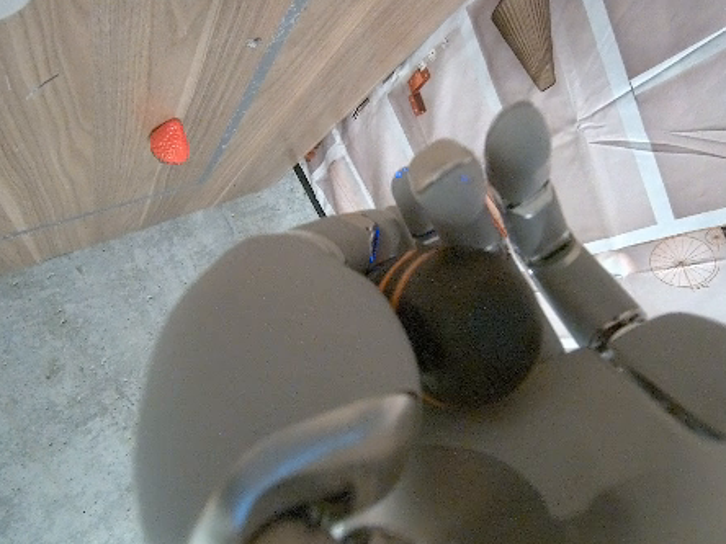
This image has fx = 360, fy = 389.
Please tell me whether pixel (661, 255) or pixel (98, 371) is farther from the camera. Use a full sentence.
Of pixel (661, 255) and pixel (98, 371), the one sitting further away is pixel (98, 371).

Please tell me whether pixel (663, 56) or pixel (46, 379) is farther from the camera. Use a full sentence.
Of pixel (663, 56) and pixel (46, 379), the one sitting further away is pixel (46, 379).

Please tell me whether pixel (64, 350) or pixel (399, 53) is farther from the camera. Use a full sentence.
Of pixel (64, 350) and pixel (399, 53), the one sitting further away is pixel (64, 350).

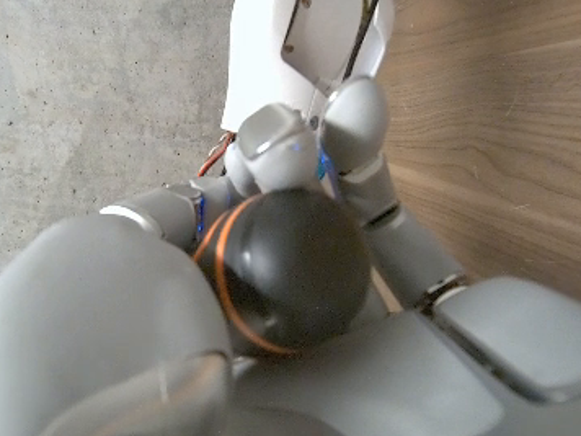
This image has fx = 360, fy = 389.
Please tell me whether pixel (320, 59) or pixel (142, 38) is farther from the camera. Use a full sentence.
Of pixel (320, 59) and pixel (142, 38), the one sitting further away is pixel (142, 38).

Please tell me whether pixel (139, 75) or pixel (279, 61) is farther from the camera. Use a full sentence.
Of pixel (139, 75) and pixel (279, 61), the one sitting further away is pixel (139, 75).

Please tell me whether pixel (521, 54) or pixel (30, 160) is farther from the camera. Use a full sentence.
Of pixel (521, 54) and pixel (30, 160), the one sitting further away is pixel (30, 160).

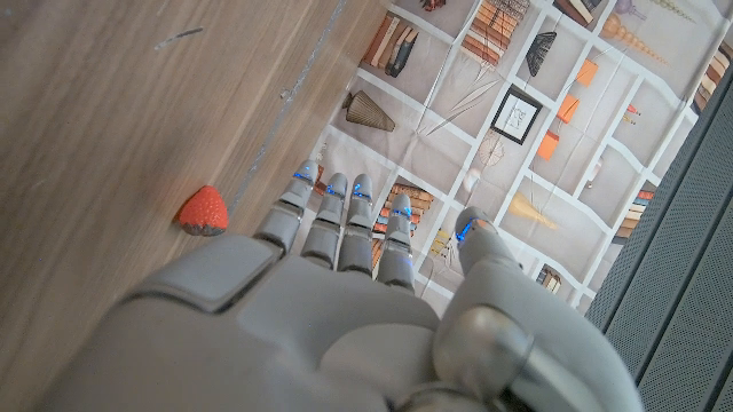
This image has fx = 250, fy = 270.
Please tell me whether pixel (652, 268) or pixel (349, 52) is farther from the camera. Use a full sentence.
Of pixel (652, 268) and pixel (349, 52), the one sitting further away is pixel (652, 268).

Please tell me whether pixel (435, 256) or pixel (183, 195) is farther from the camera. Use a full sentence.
Of pixel (435, 256) and pixel (183, 195), the one sitting further away is pixel (435, 256).

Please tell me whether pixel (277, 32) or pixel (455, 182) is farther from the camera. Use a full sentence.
Of pixel (277, 32) and pixel (455, 182), the one sitting further away is pixel (455, 182).

